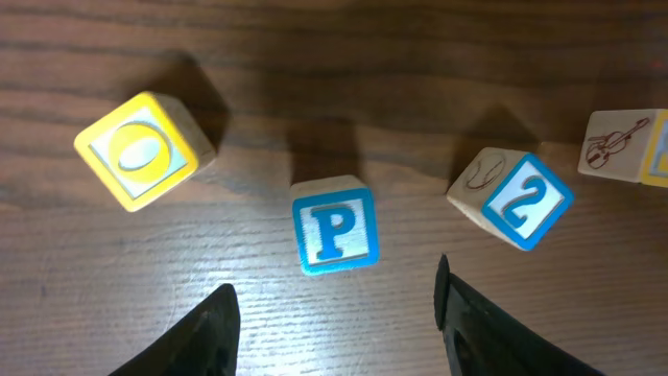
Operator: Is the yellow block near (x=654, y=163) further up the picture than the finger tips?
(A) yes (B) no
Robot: A
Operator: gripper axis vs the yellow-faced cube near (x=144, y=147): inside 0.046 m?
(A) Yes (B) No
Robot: B
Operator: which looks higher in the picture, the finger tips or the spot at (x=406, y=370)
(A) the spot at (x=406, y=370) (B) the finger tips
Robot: B
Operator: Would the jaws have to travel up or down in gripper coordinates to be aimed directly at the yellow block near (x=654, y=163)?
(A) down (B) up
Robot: B
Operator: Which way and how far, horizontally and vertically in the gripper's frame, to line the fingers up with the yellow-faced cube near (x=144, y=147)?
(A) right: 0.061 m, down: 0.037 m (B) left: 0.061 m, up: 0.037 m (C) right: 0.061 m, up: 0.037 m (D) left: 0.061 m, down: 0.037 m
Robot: B
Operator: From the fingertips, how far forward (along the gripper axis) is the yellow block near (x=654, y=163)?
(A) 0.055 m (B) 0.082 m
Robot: A
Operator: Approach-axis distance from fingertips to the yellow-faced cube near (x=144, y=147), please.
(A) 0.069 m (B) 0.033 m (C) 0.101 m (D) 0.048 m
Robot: B
